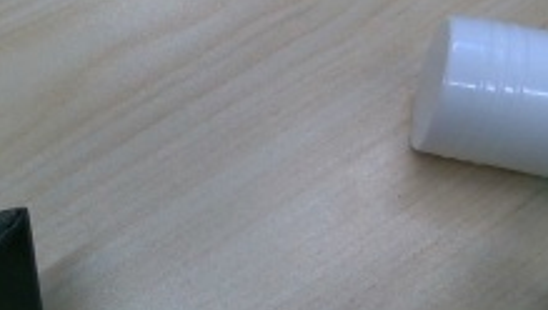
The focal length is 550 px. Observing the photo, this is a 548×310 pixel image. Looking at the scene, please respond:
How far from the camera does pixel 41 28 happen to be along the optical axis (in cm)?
13.2

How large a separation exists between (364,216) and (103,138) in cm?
5.9

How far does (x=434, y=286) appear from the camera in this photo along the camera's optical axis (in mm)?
106

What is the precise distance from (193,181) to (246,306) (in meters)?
0.029

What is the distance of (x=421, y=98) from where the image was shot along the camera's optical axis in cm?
11.7

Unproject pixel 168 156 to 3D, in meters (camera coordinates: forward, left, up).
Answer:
(0.117, 0.023, 0.000)

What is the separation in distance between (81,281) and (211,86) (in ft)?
0.170

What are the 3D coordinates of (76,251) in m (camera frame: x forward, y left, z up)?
(0.106, 0.040, -0.019)

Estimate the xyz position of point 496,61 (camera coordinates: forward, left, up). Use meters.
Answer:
(0.105, -0.041, 0.017)

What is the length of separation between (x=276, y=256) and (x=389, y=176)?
30 millimetres

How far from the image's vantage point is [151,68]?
128 mm

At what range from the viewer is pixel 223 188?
11.4 centimetres

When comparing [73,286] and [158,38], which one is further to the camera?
[158,38]

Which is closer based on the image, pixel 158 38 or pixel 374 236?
pixel 374 236

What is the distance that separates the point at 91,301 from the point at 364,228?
56 mm

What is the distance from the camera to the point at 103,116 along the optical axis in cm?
12.1

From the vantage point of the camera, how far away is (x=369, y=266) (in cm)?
10.8

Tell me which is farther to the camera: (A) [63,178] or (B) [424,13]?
(B) [424,13]

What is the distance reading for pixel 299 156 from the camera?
0.388ft

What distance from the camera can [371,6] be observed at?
139 mm
